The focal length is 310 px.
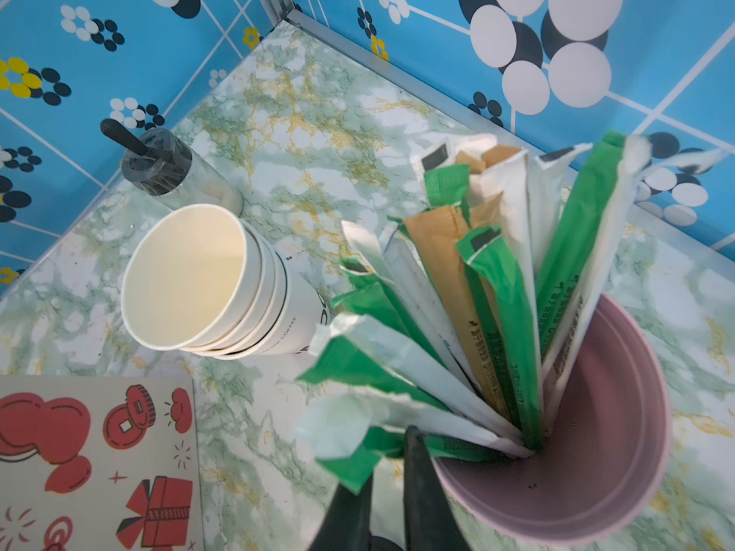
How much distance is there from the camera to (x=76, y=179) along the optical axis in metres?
0.534

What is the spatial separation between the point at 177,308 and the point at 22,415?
0.117 meters

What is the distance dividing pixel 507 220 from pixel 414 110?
0.344 m

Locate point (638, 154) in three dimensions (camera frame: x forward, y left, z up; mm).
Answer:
(81, -76, 32)

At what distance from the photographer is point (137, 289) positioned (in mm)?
208

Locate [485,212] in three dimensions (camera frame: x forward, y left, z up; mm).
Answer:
(88, -35, 17)

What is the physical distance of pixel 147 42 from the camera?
1.587ft

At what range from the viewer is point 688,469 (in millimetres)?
217

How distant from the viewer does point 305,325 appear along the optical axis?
27.1 centimetres

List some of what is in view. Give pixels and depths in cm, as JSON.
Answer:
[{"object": "green-wrapped stick", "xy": [350, 465], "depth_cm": 7.5}, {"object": "pink cup", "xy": [612, 476], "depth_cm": 12.5}]

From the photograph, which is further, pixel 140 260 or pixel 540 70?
pixel 540 70

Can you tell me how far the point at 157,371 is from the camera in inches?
14.92

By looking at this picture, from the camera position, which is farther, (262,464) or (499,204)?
(262,464)

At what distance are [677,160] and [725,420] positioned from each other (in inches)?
7.74

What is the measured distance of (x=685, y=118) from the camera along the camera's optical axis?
0.708 ft

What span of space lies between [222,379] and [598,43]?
45.7 centimetres

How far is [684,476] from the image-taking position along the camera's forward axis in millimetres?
217
